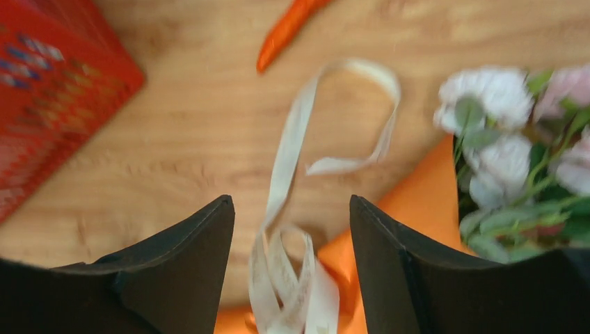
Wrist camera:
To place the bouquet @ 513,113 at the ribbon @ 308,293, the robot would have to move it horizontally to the left in the image.
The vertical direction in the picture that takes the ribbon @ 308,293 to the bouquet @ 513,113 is up.
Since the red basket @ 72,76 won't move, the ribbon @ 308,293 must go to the left in the image to meet it.
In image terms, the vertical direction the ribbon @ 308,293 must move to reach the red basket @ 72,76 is up.
